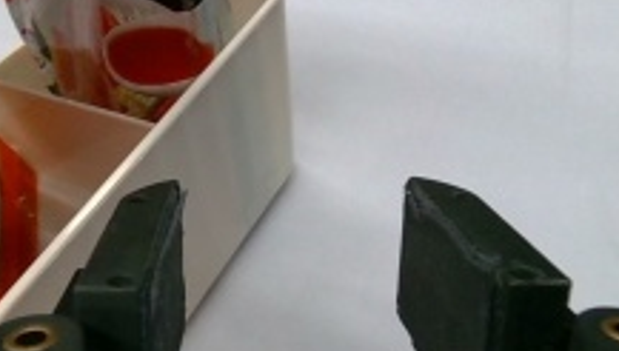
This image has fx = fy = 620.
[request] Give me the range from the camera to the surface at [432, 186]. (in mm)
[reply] 98
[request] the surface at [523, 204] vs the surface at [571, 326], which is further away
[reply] surface at [523, 204]
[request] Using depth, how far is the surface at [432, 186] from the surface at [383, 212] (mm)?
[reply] 160
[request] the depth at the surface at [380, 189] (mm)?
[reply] 265
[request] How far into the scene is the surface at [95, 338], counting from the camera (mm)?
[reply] 69
